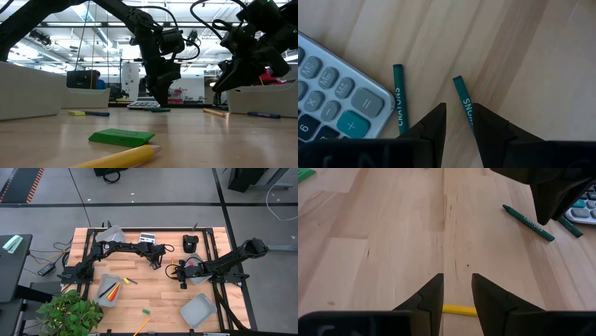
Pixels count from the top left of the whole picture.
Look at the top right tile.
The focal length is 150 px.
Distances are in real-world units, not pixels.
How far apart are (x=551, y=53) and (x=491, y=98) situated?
0.060 metres

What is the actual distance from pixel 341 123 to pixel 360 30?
0.263ft

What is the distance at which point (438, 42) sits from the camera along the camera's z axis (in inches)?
5.02

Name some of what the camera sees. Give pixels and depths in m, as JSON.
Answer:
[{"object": "dark green crayon", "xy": [464, 102], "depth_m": 0.121}]

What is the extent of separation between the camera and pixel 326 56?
0.114 m

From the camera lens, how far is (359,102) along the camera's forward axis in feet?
0.385

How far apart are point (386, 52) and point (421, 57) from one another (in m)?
0.031

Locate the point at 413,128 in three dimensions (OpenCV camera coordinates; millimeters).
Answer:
(-15, 19, 68)

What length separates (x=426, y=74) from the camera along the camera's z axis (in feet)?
0.424

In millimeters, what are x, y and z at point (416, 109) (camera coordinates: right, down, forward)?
(-27, 21, 131)

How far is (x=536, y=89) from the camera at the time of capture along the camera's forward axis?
123mm

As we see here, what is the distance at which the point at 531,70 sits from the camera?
12.3cm

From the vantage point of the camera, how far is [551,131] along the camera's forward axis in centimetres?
12.3

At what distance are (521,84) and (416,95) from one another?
8.9 cm

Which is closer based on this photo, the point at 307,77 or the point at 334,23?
the point at 307,77

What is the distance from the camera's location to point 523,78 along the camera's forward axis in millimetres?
123
